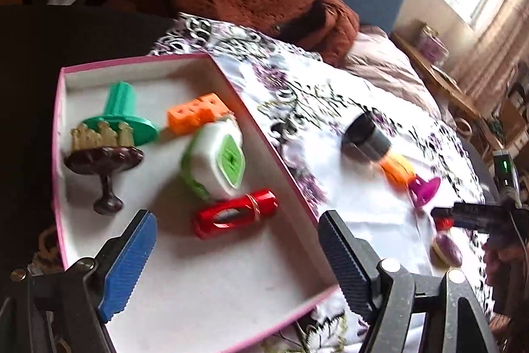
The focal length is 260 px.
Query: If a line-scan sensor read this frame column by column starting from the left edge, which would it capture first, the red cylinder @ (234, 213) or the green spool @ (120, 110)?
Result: The green spool
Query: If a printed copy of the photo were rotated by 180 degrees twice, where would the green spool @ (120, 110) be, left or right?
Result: Left
